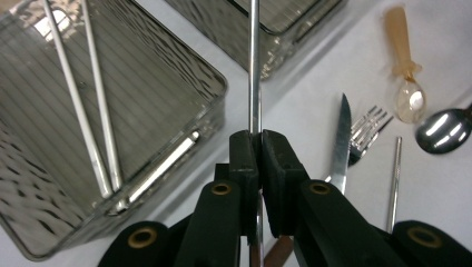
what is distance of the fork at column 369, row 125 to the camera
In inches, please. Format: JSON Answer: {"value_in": 9.3}
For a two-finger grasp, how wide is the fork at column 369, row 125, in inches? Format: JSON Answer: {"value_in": 1.0}
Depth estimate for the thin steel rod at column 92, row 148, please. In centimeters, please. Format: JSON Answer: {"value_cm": 21.9}
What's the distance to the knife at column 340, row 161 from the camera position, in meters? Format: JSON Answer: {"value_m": 0.220}
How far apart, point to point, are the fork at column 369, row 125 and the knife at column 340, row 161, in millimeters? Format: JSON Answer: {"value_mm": 53}
